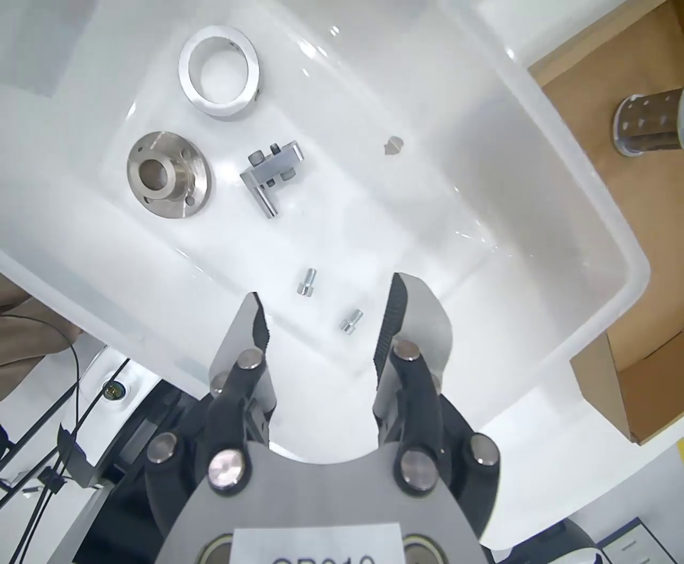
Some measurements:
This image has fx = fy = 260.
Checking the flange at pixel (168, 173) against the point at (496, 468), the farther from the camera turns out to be the flange at pixel (168, 173).
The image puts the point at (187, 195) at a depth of 17.5 centimetres.
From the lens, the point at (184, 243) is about 20.1 centimetres away.
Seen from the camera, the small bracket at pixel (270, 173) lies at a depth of 16.8 centimetres.
